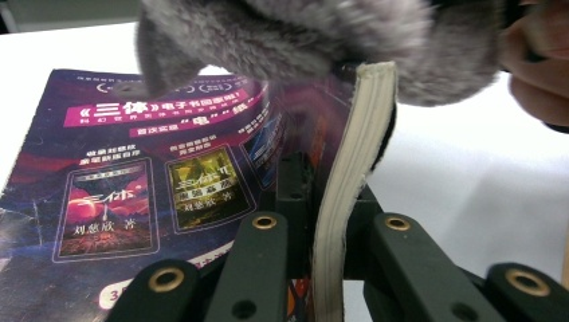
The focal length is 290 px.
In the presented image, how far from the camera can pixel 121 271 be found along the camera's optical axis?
0.129 meters

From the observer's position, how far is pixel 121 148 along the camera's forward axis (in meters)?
0.185

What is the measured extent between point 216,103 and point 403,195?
0.158 metres

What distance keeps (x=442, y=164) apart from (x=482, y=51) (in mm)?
153

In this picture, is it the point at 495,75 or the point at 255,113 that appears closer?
the point at 495,75

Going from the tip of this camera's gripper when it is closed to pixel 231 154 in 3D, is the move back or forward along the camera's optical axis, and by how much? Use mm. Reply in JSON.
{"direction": "forward", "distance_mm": 78}

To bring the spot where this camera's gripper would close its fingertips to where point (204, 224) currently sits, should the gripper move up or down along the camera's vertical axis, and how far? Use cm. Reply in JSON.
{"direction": "down", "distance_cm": 2.5}

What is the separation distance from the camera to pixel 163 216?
6.00 inches

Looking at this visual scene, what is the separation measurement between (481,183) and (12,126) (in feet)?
1.083

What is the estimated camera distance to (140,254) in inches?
5.34

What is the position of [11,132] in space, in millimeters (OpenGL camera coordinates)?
(-180, 19, -190)

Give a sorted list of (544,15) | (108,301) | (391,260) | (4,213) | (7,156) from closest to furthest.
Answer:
(391,260) < (544,15) < (108,301) < (4,213) < (7,156)

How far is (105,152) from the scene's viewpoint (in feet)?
0.594

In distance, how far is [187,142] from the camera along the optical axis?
196 millimetres

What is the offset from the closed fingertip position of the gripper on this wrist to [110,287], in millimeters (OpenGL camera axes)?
(-83, -46, -9)

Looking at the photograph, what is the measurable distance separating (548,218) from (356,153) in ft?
0.680

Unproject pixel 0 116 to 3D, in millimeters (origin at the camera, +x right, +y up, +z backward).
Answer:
(-198, 32, -202)

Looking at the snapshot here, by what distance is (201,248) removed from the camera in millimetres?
138

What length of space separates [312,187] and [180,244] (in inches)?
3.41

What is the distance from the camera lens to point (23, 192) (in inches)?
6.05

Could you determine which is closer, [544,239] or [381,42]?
[381,42]

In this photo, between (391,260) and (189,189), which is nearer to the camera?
(391,260)

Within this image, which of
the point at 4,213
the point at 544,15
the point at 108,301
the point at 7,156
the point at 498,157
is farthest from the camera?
the point at 498,157

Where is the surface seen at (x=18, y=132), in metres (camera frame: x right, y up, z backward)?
(-0.177, 0.019, -0.192)

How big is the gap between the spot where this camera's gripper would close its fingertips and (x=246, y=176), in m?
0.073

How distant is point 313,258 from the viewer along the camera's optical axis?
73 mm

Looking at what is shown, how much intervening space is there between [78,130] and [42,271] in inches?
3.90
